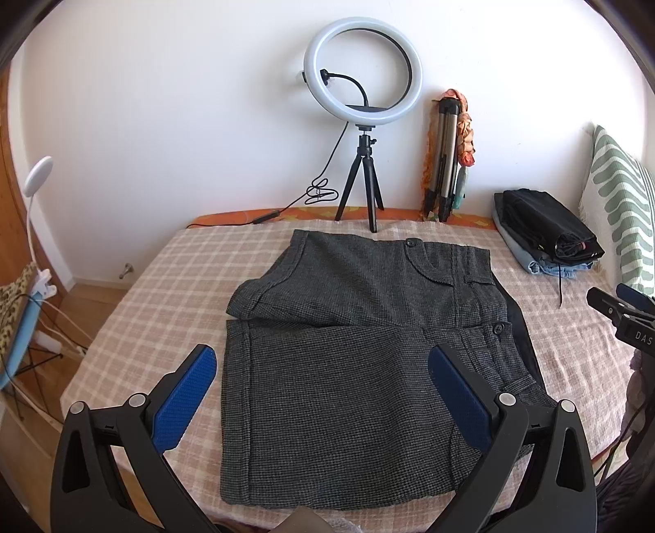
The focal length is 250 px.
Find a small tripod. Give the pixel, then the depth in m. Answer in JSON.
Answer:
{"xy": [368, 165], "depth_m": 0.483}

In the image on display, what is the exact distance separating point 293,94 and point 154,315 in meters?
0.54

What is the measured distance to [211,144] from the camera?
54.9cm

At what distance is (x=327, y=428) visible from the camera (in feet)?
0.69

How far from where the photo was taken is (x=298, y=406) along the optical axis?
23.3 cm

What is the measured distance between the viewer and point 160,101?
0.46 metres

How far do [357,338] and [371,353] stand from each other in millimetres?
25

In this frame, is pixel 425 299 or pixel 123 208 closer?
pixel 425 299

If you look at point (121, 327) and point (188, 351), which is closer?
point (188, 351)

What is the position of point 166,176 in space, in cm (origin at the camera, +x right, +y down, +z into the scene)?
(-46.8, -28.2, 60.7)

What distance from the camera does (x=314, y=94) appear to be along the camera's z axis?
1.291 feet

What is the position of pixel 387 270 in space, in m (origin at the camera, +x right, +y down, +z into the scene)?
(0.101, -0.001, 0.396)

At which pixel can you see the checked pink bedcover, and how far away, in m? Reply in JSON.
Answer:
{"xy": [135, 311], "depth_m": 0.373}

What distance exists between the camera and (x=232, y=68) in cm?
42.1

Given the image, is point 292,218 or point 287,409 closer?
point 287,409

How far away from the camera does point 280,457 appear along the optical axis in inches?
7.35

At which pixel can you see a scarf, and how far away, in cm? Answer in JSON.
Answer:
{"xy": [465, 137], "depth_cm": 42.4}

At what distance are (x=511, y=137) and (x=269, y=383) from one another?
744mm

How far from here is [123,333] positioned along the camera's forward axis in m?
0.33

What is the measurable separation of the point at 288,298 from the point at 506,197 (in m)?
0.59
